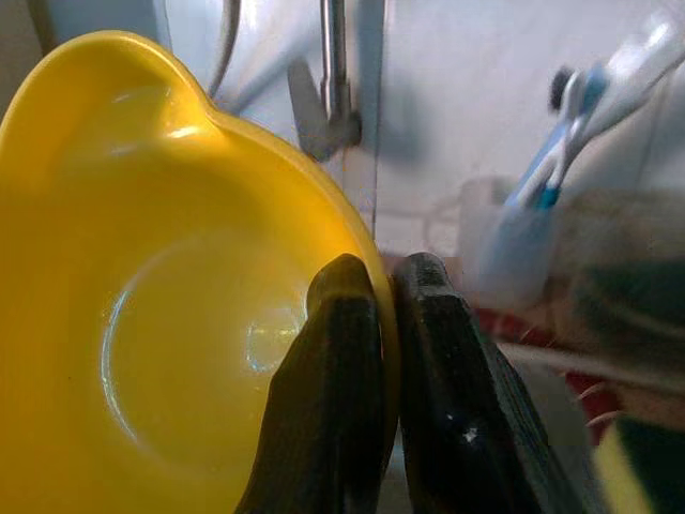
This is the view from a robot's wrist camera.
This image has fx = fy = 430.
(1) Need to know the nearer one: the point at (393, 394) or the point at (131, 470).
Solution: The point at (393, 394)
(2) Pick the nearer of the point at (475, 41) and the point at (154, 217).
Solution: The point at (154, 217)
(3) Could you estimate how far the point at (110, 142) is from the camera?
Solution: 129 mm
